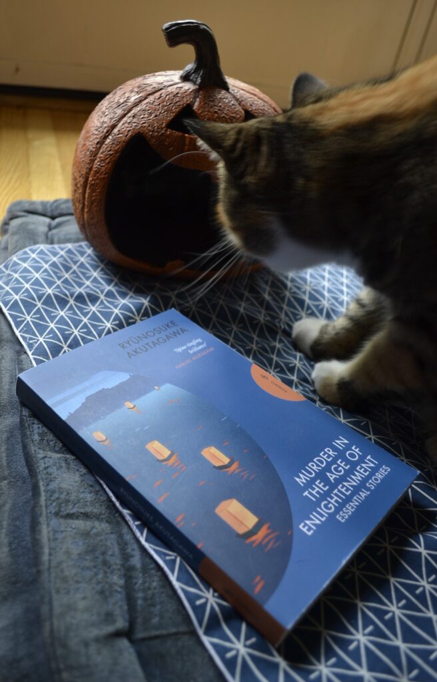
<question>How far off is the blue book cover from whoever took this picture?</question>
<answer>approximately 39.8 cm</answer>
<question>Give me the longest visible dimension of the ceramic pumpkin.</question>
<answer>approximately 16.3 cm</answer>
